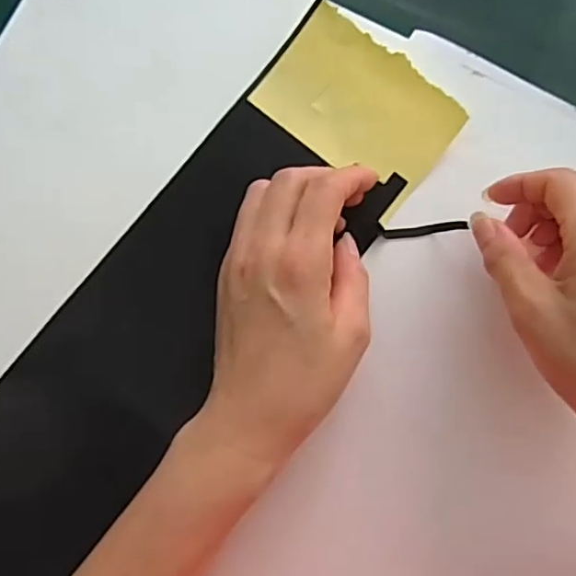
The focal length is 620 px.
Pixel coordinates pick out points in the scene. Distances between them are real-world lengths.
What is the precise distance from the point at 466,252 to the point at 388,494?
0.146 metres

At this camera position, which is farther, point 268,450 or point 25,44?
point 25,44

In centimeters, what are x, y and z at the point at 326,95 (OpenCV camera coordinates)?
(2.3, -10.9, 34.3)

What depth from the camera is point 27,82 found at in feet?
1.176

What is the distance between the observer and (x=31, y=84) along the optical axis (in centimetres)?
35.9

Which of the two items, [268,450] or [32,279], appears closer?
[268,450]

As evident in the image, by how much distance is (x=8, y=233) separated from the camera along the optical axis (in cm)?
36.3

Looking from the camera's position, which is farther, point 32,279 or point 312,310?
point 32,279

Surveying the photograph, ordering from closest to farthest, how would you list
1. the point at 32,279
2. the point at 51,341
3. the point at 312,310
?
the point at 312,310 < the point at 51,341 < the point at 32,279

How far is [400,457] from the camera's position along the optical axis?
35.8 cm

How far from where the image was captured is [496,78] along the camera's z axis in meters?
0.345

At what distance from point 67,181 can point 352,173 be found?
17.5 centimetres

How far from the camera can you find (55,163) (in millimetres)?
369

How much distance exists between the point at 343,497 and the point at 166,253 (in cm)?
17.0

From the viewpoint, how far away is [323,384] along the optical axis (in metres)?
0.282

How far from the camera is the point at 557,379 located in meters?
0.273

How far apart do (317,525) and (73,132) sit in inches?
10.54

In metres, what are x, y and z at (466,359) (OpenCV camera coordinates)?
(0.103, 0.040, 0.349)

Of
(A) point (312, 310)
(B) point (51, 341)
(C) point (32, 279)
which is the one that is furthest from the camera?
(C) point (32, 279)

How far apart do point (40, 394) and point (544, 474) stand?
0.274 metres

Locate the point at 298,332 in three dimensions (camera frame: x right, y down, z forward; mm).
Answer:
(6, 19, 274)

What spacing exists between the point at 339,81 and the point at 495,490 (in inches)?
9.79

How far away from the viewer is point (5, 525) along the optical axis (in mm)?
329
